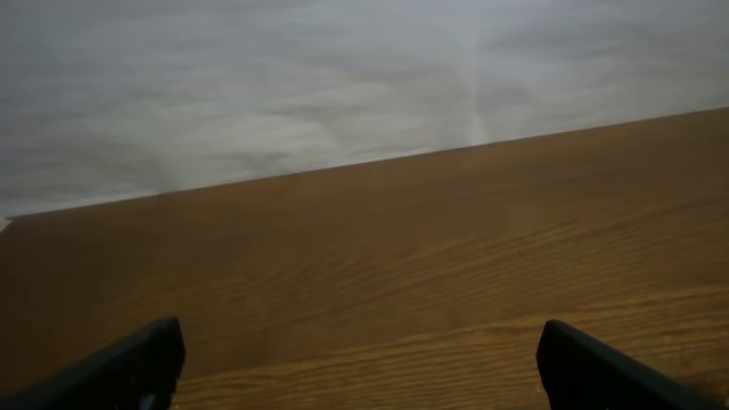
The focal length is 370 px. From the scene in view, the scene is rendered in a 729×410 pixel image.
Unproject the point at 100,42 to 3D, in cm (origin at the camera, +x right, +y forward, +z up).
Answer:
(-36.4, 52.1, 23.3)

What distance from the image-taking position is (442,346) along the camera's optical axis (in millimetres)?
299

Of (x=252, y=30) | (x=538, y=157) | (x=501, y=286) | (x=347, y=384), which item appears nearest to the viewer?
(x=347, y=384)

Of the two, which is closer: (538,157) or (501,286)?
(501,286)

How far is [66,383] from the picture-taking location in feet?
0.21

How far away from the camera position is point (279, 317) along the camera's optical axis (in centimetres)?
34.9

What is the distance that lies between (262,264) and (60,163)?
42.9 cm

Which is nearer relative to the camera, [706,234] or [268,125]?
[706,234]

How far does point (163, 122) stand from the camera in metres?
0.58

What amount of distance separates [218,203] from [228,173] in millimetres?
74

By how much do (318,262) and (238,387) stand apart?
15.8cm

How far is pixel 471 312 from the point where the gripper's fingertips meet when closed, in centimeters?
25.9

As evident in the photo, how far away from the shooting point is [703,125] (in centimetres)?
61.7

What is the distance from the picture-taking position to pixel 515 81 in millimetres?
612

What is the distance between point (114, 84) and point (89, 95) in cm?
4.2

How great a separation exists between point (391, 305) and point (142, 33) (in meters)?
0.51

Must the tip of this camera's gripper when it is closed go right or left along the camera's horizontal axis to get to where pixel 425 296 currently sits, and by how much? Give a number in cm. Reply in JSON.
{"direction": "right", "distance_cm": 6.5}

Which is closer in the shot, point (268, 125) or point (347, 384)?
point (347, 384)

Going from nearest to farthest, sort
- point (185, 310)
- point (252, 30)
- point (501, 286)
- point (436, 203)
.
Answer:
point (501, 286) < point (185, 310) < point (436, 203) < point (252, 30)

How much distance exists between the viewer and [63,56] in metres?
0.52

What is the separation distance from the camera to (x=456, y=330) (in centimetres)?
31.1

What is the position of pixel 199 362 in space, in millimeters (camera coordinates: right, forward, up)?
(-134, 314, -134)

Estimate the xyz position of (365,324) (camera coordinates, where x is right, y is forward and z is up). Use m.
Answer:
(0.008, 0.330, -0.105)

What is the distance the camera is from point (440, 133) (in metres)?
0.64

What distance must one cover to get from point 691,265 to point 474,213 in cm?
21.2

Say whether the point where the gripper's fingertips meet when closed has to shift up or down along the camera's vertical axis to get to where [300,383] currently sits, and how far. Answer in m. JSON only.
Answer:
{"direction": "down", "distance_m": 0.102}

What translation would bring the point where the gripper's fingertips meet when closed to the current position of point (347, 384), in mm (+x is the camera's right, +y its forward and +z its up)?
(-7, 184, -100)
